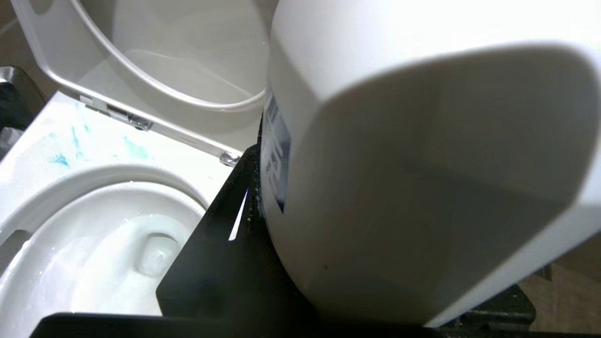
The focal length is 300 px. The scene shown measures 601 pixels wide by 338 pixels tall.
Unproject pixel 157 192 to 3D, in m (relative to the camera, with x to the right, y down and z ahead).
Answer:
(-0.234, 0.037, 0.485)

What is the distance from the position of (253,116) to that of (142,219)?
0.31m

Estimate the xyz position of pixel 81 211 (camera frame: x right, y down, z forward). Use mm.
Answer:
(-332, 64, 448)

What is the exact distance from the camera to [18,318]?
0.39 m

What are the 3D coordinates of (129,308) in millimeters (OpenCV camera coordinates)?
(-282, 227, 488)

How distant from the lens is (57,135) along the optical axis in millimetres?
417

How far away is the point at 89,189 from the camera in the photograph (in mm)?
445

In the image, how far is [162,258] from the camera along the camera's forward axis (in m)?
0.55

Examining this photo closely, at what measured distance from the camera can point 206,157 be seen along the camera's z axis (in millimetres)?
455

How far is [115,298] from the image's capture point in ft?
1.59

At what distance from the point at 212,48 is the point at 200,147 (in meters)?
0.17

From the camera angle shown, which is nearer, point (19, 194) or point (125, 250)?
point (19, 194)

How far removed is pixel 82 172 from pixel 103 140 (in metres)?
0.05

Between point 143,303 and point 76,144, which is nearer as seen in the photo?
point 76,144

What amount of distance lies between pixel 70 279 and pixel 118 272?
0.07 metres

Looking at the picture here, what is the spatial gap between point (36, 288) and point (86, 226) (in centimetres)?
9.7

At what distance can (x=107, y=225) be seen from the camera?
48.8 cm

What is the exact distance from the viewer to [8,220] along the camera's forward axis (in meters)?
0.37

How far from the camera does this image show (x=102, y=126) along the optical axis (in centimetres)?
43.7

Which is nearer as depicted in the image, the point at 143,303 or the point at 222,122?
the point at 222,122
